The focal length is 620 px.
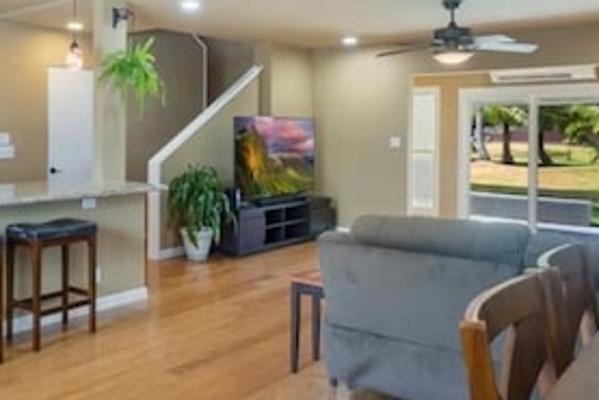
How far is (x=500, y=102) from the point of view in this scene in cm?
776

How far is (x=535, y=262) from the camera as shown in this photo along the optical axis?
2.80 metres

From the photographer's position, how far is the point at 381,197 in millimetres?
8117

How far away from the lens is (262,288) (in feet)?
17.5

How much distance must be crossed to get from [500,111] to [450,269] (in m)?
5.48

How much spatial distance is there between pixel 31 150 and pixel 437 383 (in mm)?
4789

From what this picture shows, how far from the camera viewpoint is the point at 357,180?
27.0ft

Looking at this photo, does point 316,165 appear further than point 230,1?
Yes

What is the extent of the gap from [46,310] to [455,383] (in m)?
2.48

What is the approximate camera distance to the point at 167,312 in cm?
453

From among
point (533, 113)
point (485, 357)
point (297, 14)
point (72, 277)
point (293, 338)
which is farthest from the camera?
point (533, 113)

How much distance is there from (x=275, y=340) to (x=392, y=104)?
178 inches

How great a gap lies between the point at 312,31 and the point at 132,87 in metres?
2.75

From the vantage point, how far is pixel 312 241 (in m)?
7.69

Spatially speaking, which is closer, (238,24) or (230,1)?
(230,1)

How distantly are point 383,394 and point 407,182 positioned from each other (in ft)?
16.1

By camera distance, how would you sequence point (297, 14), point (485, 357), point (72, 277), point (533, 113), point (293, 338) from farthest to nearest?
point (533, 113) > point (297, 14) > point (72, 277) > point (293, 338) > point (485, 357)

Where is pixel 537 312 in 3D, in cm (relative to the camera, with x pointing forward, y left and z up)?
(151, -51, -24)

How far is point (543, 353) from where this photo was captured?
5.12ft

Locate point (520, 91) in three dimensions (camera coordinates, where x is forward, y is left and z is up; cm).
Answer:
(754, -248, 129)

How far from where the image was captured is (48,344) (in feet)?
12.3

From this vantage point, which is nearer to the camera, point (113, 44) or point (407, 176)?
point (113, 44)

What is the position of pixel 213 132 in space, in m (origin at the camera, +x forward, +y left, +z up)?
(6.62, 0.97, 0.75)
